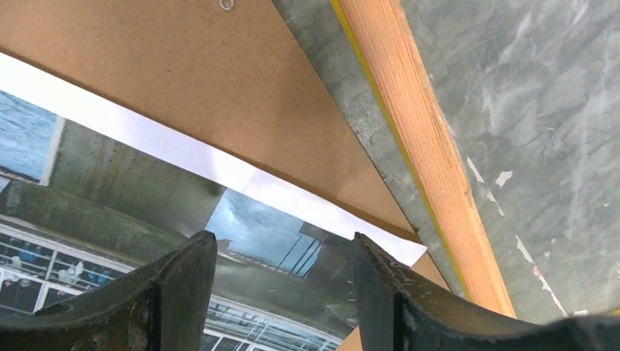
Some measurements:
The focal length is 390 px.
[request] delta depth pixel x=482, y=226 vs pixel x=109, y=69?
[reply] 5.5 cm
[request] what is distance of pixel x=405, y=175 to the camera
[reply] 17.2 cm
[request] Which one's further back, pixel x=122, y=269 or pixel x=589, y=264?
[reply] pixel x=589, y=264
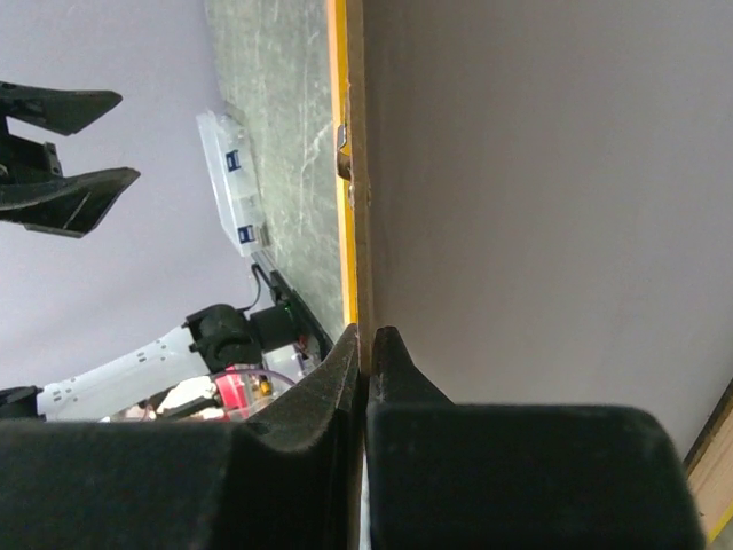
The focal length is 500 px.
[request] delta depth pixel x=244, y=293 vs pixel x=176, y=44?
[reply] 28.5 cm
[request] what is distance of pixel x=7, y=104 to the camera
[reply] 42.5 cm
[request] Which one's further back, pixel x=189, y=69 or pixel x=25, y=418?
[reply] pixel x=189, y=69
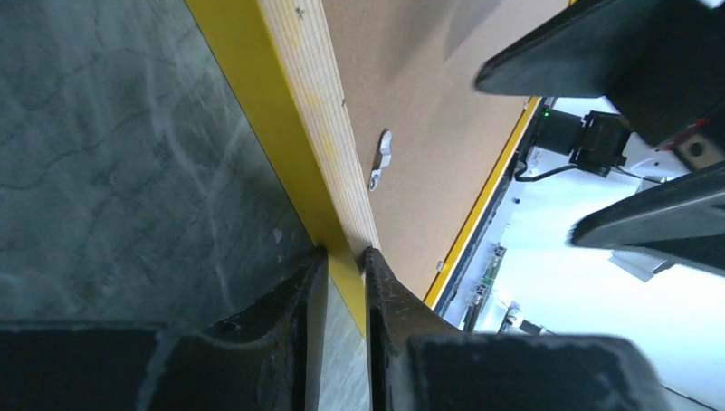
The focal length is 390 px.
[request] delta depth pixel x=699, y=395 vs pixel x=133, y=36?
[reply] 157.6 cm
[request] what is distance of pixel x=678, y=336 to the camera
[reply] 158.1 cm
